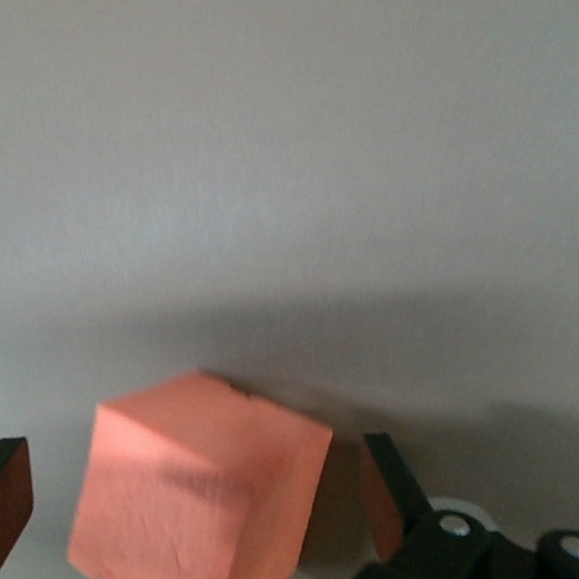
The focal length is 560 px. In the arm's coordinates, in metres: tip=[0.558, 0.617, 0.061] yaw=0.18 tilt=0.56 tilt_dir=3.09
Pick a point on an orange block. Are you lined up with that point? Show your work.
Orange block: at (203, 488)
Spot straight below the gripper: (197, 447)
Error right in the picture ≈ 0.007 m
Error up in the picture ≈ -0.008 m
Picture right, in the arm's axes = (cos(yaw), sin(yaw)) = (cos(0.18), sin(0.18)) = (0.984, 0.179)
Picture up, in the arm's axes = (-sin(yaw), cos(yaw)) = (-0.179, 0.984)
Move = error right × picture right + error up × picture up = 0.007 × (0.984, 0.179) + (-0.008) × (-0.179, 0.984) = (0.008, -0.007) m
New position = tip + move = (0.558, 0.617) + (0.008, -0.007) = (0.566, 0.610) m
Distance to move = √(0.008² + (-0.007)²) = 0.011 m
Lined up (within 0.02 m)? 0.011 < 0.02, so yes
